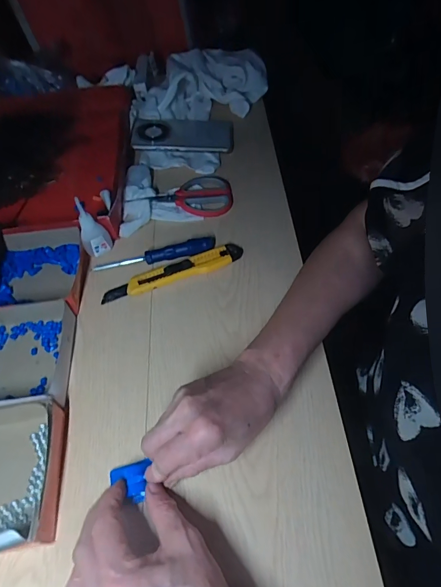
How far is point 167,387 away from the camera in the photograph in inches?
15.57

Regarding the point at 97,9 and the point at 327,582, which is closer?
the point at 327,582

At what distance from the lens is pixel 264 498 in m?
0.34

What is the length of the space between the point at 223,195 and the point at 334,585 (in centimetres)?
46.0

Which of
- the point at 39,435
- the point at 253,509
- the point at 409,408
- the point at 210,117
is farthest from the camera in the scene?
the point at 210,117

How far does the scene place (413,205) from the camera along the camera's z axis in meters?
0.34

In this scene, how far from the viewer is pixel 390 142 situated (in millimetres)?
824

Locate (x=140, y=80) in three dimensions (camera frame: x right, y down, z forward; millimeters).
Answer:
(-143, -382, 686)

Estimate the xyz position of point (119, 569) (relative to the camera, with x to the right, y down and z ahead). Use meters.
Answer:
(-0.068, 0.189, 0.261)

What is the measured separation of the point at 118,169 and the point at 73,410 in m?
0.34

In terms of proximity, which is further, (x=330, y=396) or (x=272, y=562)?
(x=330, y=396)

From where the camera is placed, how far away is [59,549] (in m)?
0.33

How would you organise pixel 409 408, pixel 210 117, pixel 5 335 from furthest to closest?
pixel 210 117, pixel 5 335, pixel 409 408

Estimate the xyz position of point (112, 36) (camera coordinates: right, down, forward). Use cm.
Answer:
(-21.8, -51.8, 77.4)

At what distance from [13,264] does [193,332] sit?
0.878 ft

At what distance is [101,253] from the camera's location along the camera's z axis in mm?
511

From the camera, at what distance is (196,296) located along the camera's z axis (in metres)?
0.46

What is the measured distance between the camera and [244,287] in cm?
47.4

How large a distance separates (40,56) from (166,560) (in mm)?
942

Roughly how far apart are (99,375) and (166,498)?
0.519ft

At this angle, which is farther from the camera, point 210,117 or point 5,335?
point 210,117

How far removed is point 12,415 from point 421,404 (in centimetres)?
38.6

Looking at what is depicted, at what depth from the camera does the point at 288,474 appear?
1.145ft
